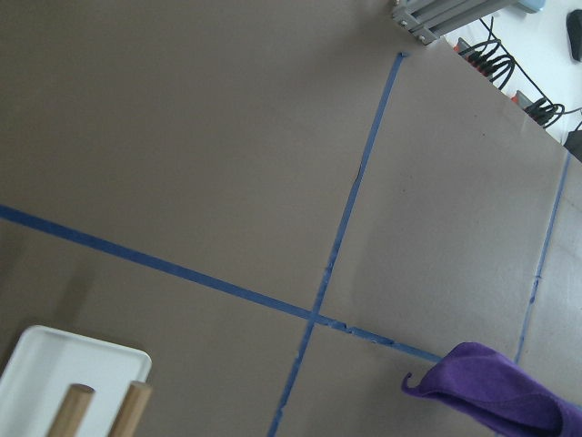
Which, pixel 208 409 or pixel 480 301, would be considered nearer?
pixel 208 409

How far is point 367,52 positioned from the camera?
0.52 meters

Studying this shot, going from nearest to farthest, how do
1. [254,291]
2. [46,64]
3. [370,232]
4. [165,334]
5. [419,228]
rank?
[46,64], [165,334], [254,291], [370,232], [419,228]

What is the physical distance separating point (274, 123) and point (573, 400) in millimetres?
728

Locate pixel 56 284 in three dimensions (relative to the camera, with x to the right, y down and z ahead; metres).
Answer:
(-0.197, 0.053, 0.356)

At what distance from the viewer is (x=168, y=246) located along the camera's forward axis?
1.317 ft

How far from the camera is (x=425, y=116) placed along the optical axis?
569 mm

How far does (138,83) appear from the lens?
15.33 inches

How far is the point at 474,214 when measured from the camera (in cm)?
61.5

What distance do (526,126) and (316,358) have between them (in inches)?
20.00

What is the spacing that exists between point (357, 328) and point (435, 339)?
13.5 centimetres

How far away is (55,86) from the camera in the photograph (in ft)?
1.17

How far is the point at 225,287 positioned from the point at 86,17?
276 millimetres

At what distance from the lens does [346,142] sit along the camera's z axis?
1.654ft

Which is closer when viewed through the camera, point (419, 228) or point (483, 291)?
point (419, 228)

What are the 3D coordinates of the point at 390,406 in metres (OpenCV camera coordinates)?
(0.125, 0.234, 0.535)

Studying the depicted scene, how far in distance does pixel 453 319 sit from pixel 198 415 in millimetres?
368

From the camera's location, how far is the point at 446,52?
23.23 inches

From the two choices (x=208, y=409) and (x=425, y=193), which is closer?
(x=208, y=409)

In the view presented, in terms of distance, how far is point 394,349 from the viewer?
538mm

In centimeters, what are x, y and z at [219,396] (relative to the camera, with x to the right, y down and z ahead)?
(-7.2, 17.6, 42.5)

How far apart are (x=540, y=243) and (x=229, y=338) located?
0.55 m

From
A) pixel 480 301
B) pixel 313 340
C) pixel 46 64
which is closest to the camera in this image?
pixel 46 64
